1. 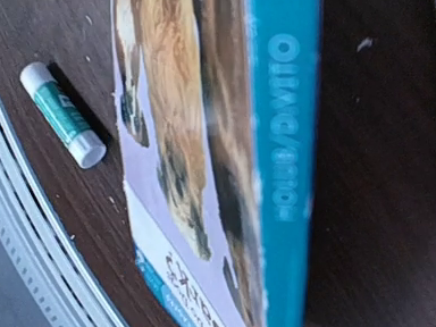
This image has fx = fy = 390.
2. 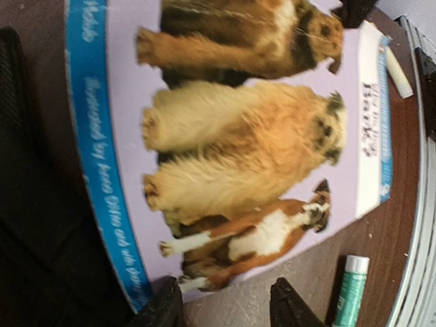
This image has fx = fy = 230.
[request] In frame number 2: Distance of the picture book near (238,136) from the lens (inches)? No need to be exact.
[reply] 4 inches.
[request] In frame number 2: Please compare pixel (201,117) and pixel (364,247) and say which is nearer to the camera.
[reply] Pixel (201,117).
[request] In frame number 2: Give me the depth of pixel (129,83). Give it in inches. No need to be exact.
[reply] 3 inches.
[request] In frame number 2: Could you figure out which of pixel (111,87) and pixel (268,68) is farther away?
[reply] Pixel (268,68).
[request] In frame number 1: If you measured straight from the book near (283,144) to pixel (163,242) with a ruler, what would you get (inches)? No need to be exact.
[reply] 5 inches.
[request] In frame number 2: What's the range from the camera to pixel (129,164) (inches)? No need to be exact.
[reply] 3 inches.
